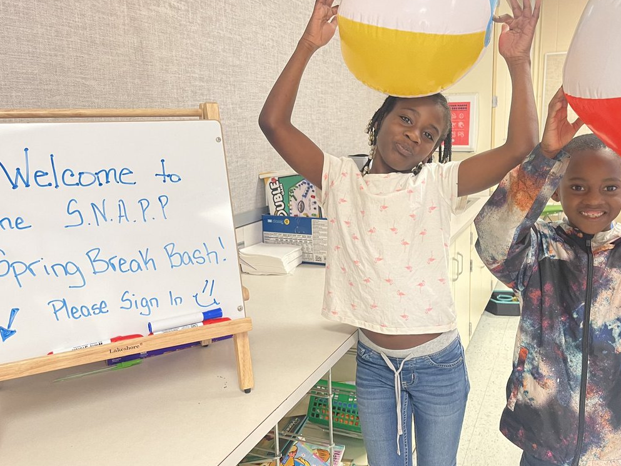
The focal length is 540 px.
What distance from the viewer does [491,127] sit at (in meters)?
3.91

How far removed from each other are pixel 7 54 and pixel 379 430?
3.99ft

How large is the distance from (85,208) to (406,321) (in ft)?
2.30

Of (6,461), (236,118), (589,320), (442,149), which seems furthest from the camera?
(236,118)

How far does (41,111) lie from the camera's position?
3.30 feet

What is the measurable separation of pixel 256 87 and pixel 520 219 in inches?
53.0

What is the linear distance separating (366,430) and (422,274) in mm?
409

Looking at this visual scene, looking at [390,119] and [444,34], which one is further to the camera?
[390,119]

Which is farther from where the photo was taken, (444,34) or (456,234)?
(456,234)

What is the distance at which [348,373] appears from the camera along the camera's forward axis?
5.81 ft

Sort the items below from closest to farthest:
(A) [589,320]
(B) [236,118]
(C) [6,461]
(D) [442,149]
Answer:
(C) [6,461]
(A) [589,320]
(D) [442,149]
(B) [236,118]

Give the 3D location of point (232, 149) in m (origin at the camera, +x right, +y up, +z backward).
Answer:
(-0.29, 0.31, -2.02)

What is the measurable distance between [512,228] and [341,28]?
546 millimetres

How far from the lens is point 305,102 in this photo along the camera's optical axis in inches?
99.1

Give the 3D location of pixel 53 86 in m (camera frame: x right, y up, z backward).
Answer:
(-0.64, 0.36, -1.35)

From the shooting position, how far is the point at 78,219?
102cm

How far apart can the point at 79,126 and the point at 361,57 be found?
1.84 feet

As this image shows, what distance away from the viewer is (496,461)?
2.10m

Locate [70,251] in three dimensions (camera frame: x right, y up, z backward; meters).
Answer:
(-0.44, -0.03, -1.01)

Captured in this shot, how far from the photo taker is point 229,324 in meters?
1.10

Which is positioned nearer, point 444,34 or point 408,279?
point 444,34

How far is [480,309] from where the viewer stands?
10.7 feet

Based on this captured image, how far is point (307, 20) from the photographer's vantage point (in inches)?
99.4
